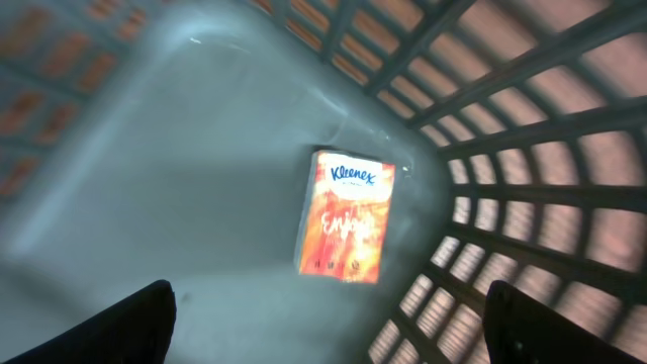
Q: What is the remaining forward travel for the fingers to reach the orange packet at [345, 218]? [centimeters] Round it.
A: 10
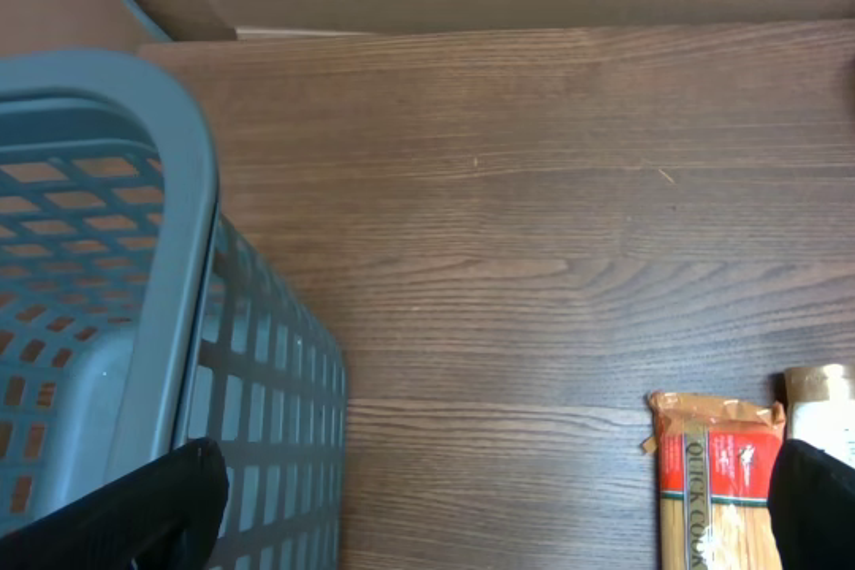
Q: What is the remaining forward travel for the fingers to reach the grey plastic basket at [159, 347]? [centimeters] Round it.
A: 5
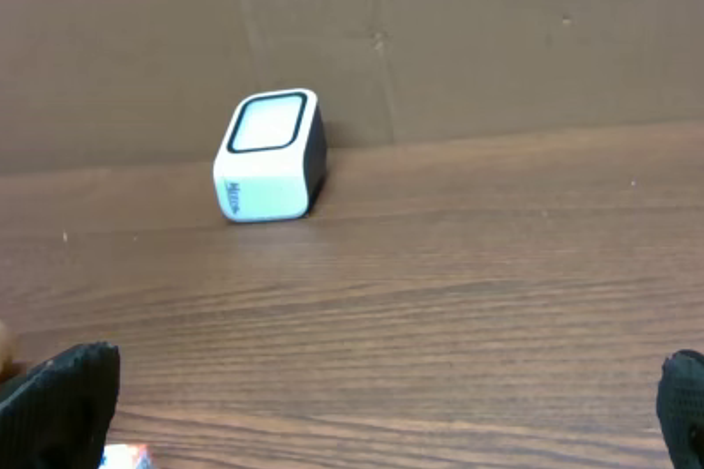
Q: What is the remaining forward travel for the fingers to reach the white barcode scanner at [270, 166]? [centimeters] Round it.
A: 40
